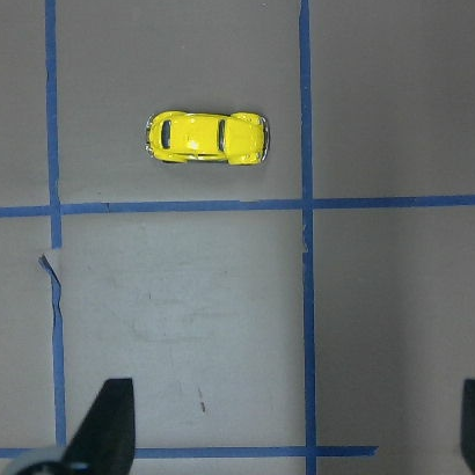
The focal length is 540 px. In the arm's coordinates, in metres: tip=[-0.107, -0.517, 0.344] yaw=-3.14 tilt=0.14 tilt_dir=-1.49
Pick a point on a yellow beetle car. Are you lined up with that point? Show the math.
Yellow beetle car: at (177, 136)
Going straight down, the gripper lands at: (273, 267)
Offset right in the picture ≈ -0.083 m
Offset up in the picture ≈ 0.122 m
Picture right, in the arm's axes = (cos(yaw), sin(yaw)) = (cos(-3.14), sin(-3.14)) = (-1.000, -0.002)
Picture up, in the arm's axes = (-sin(yaw), cos(yaw)) = (0.002, -1.000)
Move = offset right × picture right + offset up × picture up = -0.083 × (-1.000, -0.002) + 0.122 × (0.002, -1.000) = (0.083, -0.122) m
Target = tip + move = (-0.107, -0.517) + (0.083, -0.122) = (-0.024, -0.639) m
Distance to move = √(0.083² + (-0.122)²) = 0.148 m
Lined up (within 0.02 m)? 0.148 ≥ 0.02, so no
